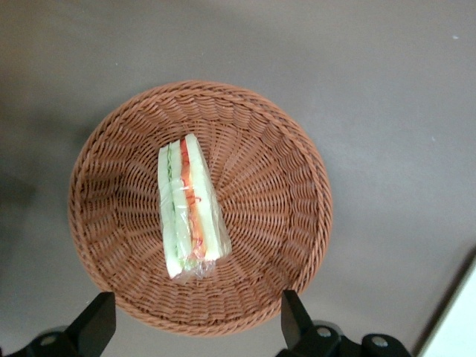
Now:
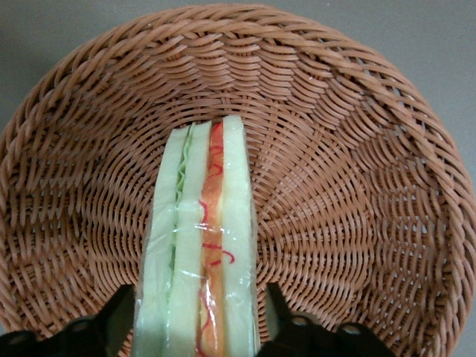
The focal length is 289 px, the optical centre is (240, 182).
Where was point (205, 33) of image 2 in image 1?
[166, 98]
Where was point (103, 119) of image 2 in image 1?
[121, 151]
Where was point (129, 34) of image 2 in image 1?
[129, 106]
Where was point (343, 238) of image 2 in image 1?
[268, 188]
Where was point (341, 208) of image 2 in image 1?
[263, 171]
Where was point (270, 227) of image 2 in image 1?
[225, 190]
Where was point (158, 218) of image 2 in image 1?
[162, 191]
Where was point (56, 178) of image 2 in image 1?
[101, 189]
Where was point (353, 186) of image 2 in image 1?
[266, 158]
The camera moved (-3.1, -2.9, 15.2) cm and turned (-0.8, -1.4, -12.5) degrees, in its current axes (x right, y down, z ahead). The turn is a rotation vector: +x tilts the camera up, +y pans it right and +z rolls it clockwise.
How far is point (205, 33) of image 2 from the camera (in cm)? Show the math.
In image 1: (166, 98)
Lens distortion: small
Corrected for the turn = (166, 98) rotated by (0.8, 1.4, 12.5) degrees = (193, 81)
Disparity in y = 81 − 33 = 48 px
Pixels from centre = 81 − 182 = -101 px
Depth = (focal length × move down − pixels from centre × move ahead) / disparity = (289 × (-2.9) − (-101) × 15.2) / 48 = (-838.1 − (-1535.2)) / 48 = 697.1 / 48 = 14.5 cm
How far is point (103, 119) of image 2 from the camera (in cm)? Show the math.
In image 1: (121, 151)
Lens distortion: small
Corrected for the turn = (121, 151) rotated by (0.8, 1.4, 12.5) degrees = (139, 123)
Disparity in x = 139 − 103 = 36 px
Pixels from centre = 139 − 240 = -101 px
Depth = (focal length × move right − pixels from centre × move ahead) / disparity = (289 × (-3.1) − (-101) × 15.2) / 36 = (-895.9 − (-1535.2)) / 36 = 639.3 / 36 = 17.8 cm
